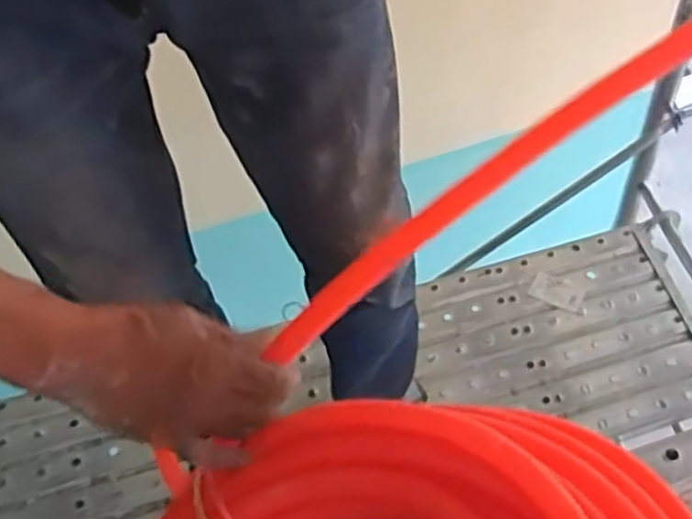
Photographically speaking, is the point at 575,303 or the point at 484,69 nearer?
the point at 575,303

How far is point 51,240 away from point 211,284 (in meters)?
0.24

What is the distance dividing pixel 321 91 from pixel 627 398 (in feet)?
2.59

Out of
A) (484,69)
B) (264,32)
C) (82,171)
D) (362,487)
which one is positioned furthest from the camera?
(484,69)

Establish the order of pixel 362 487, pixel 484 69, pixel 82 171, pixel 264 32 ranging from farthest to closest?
pixel 484 69 → pixel 82 171 → pixel 264 32 → pixel 362 487

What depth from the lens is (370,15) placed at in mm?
587

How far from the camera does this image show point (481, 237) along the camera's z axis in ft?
4.53

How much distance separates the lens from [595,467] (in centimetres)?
46.1

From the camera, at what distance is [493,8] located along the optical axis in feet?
4.51

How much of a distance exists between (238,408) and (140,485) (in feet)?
2.29

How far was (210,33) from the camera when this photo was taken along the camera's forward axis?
56.3 centimetres

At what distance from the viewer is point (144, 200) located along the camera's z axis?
699 mm

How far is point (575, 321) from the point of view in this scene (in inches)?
46.64

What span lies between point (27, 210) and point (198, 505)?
0.29 m

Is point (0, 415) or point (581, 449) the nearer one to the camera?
point (581, 449)

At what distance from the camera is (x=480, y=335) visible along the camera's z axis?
3.928 feet

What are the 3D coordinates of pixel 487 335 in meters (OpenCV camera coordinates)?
(0.247, 0.131, 1.198)

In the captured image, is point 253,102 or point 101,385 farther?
point 253,102

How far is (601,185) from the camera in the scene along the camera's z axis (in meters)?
1.35

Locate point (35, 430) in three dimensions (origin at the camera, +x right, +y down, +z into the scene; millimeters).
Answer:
(-466, 269, 1211)

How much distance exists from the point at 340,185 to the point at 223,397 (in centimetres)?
24.6

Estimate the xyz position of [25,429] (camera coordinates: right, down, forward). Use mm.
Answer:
(-482, 268, 1215)

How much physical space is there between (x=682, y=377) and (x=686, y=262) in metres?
0.24
